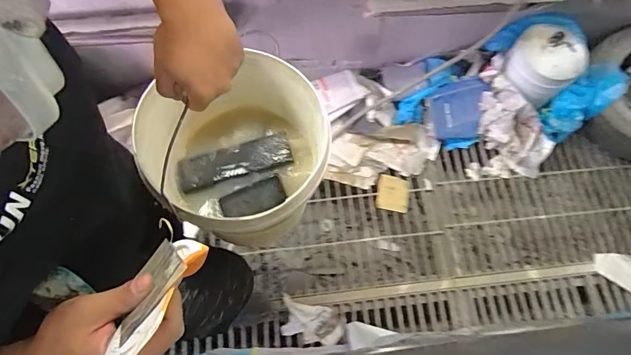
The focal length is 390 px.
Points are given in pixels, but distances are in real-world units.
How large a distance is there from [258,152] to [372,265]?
3.363ft

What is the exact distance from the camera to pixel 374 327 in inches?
53.34

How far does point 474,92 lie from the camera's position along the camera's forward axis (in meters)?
1.49

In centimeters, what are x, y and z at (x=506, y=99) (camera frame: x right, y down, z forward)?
(71.7, -29.4, 147.1)

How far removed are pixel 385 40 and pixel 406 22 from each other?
10.9 centimetres

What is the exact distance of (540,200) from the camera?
1.69 metres

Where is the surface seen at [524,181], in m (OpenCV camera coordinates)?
(0.925, 0.016, 1.734)

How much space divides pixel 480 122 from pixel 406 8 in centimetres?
57.1

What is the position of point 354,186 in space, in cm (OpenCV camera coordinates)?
(15.4, 3.6, 153.5)

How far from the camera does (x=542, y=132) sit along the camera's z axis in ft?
4.93

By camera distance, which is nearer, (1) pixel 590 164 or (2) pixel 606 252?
(2) pixel 606 252

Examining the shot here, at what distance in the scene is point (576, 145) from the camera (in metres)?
1.68

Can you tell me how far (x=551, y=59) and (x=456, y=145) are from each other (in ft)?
1.44

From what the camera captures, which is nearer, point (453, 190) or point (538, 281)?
point (538, 281)

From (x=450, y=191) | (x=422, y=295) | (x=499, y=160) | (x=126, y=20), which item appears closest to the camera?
(x=126, y=20)

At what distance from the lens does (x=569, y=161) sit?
1683mm

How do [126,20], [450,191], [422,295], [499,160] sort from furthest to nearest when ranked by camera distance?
[450,191] > [499,160] > [422,295] > [126,20]

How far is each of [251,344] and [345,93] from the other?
1010 millimetres

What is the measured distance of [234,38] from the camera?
1.380 ft

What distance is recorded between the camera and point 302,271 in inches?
64.57

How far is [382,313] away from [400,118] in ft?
2.40

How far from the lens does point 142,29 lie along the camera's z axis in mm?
1192

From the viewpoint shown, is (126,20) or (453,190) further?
(453,190)
